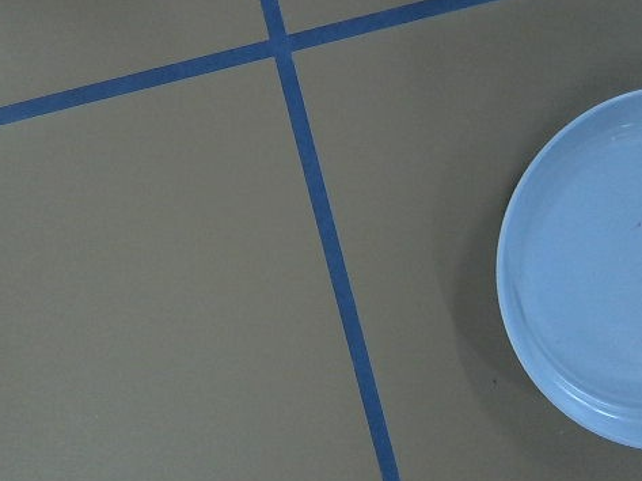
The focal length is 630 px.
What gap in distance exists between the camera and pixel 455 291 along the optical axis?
0.380m

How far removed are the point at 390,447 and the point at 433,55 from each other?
0.758 feet

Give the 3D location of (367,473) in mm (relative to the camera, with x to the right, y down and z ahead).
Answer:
(27, 137, 381)

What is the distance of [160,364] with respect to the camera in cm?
36.5

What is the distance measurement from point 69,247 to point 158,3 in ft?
0.487

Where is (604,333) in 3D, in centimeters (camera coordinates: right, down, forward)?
(16.5, 5.4, 38.2)

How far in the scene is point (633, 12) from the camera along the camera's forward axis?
1.229ft

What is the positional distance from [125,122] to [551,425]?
1.013 feet

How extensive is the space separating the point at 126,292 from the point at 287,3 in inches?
7.48

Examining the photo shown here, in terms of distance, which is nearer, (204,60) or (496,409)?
(204,60)

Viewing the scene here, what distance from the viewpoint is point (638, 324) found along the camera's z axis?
1.260 ft

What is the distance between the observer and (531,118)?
1.233ft

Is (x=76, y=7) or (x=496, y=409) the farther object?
(x=496, y=409)

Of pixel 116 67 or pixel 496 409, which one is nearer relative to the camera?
pixel 116 67

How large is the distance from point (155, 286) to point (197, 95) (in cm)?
11.2

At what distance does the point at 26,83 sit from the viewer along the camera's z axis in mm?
346

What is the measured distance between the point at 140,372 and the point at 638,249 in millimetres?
300

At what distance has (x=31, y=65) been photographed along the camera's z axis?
1.132ft

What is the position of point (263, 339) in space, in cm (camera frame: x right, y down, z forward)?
(-3.3, 5.7, 37.0)

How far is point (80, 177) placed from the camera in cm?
35.3

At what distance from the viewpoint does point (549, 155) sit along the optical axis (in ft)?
1.166
